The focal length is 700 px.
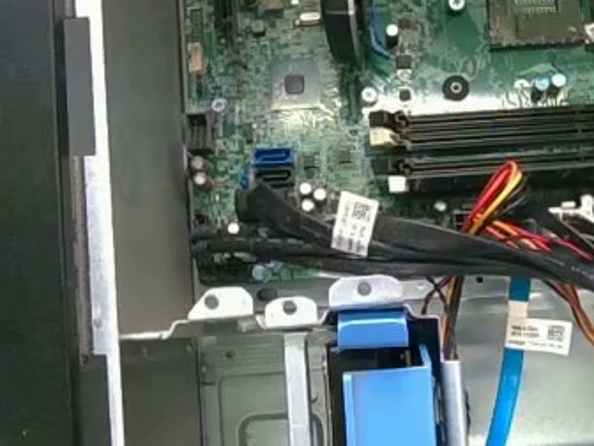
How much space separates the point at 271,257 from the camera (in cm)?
26.1

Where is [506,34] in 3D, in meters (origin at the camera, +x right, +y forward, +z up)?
(0.094, 0.312, 0.084)

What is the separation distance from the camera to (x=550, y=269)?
23.7 cm

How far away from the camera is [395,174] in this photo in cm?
29.2

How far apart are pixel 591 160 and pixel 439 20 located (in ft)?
0.303

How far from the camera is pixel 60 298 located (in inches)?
6.15

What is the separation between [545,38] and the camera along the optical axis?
1.013 feet

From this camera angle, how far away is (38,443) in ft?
0.500

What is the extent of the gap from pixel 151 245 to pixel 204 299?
0.089 meters

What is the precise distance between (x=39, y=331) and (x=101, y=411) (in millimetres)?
22

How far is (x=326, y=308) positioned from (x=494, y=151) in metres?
0.162

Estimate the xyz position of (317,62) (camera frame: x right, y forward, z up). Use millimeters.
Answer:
(10, 321, 71)

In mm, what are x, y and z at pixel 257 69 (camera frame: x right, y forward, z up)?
(-17, 324, 67)

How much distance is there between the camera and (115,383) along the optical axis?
0.160 m

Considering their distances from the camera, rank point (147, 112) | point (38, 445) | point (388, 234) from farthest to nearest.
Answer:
point (147, 112) → point (388, 234) → point (38, 445)

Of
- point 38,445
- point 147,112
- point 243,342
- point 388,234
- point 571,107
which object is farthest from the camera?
point 243,342

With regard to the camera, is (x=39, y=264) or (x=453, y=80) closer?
(x=39, y=264)

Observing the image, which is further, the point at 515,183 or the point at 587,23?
the point at 587,23

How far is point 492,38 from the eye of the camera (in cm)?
31.2

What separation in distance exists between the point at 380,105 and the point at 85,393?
7.86 inches

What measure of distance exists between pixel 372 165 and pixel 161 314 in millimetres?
104

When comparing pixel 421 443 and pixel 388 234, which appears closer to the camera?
pixel 421 443

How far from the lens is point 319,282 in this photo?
317mm
